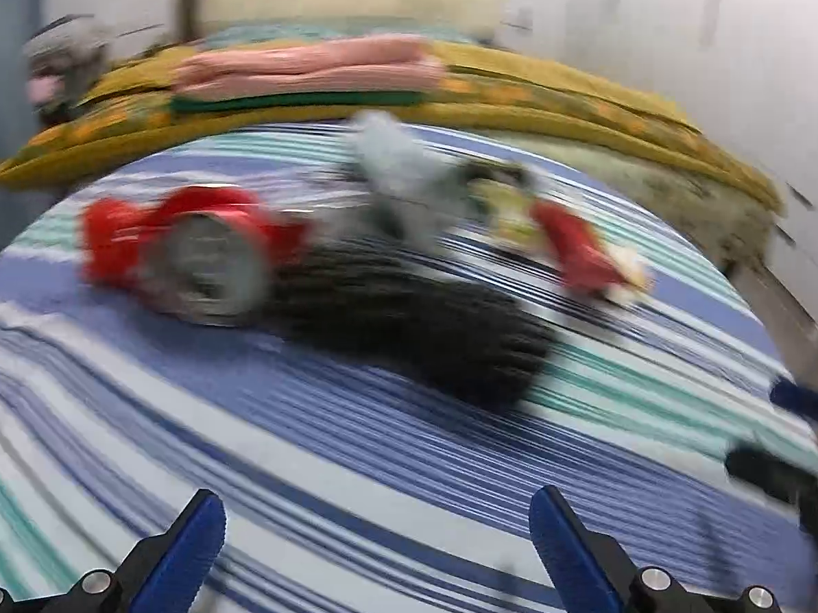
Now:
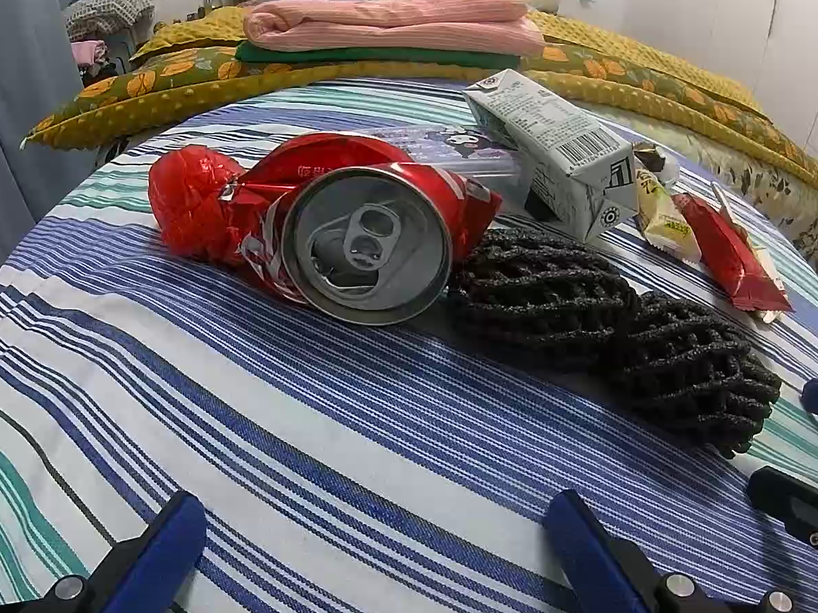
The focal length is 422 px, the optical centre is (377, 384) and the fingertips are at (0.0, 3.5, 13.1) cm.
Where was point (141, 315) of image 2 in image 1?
[73, 328]
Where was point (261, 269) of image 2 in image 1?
[157, 289]
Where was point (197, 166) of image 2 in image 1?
[114, 213]
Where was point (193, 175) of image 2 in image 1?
[111, 219]
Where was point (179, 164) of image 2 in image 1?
[102, 210]
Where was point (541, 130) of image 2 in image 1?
[379, 164]
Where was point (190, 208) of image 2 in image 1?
[110, 245]
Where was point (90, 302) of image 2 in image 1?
[35, 320]
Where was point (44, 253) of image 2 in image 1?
out of view
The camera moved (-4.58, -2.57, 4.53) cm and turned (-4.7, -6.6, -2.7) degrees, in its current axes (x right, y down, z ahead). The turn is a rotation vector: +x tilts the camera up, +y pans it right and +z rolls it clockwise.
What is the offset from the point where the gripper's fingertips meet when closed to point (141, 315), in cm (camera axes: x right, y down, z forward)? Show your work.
In image 1: (73, 328)
Lens distortion: too large to triangulate
Estimated depth ≈ 16.0 cm
Right of the camera ≈ -10.2 cm
Down from the camera ≈ -3.0 cm
From the fingertips = (right, down, depth) − fingertips = (-10.2, -3.0, 16.0) − (0.0, 3.5, 13.1) = (-10.2, -6.5, 2.9) cm
Between the fingers? no
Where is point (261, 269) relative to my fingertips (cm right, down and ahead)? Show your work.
In image 1: (157, 289)
Lens distortion: too large to triangulate
Estimated depth ≈ 15.3 cm
Right of the camera ≈ -4.4 cm
Down from the camera ≈ -4.4 cm
From the fingertips = (right, down, depth) − fingertips = (-4.4, -4.4, 15.3) − (0.0, 3.5, 13.1) = (-4.4, -7.9, 2.2) cm
Between the fingers? no
